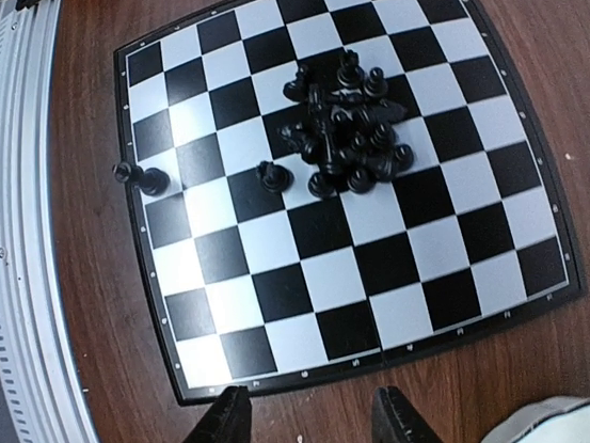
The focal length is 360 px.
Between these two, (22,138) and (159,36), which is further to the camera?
(22,138)

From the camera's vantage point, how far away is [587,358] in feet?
0.611

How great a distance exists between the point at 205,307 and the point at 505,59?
25.7cm

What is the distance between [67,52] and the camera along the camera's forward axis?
0.287 meters

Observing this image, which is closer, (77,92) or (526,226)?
(526,226)

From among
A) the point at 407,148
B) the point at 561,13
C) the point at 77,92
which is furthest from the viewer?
the point at 77,92

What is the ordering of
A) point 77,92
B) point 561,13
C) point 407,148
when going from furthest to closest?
point 77,92, point 561,13, point 407,148

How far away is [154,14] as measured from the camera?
270 millimetres

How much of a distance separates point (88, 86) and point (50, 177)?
3.47 inches

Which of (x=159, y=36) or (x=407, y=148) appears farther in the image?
(x=159, y=36)

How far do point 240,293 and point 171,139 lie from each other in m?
0.113

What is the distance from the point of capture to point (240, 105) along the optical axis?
0.227 m

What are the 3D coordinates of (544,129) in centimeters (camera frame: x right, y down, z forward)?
(17.4, -6.3, 20.6)

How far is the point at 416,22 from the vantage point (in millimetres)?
211

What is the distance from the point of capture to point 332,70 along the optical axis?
8.59 inches

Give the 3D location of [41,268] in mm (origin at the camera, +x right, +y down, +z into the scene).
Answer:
(-227, 43, 268)

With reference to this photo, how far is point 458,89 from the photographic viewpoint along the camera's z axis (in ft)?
0.666

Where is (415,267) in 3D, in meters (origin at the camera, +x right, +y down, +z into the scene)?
(0.069, 0.027, 0.200)

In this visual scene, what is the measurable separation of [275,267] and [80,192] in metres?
0.182

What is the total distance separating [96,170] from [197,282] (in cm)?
13.5

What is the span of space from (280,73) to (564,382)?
294mm

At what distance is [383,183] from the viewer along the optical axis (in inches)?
8.14

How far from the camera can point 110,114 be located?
0.267m
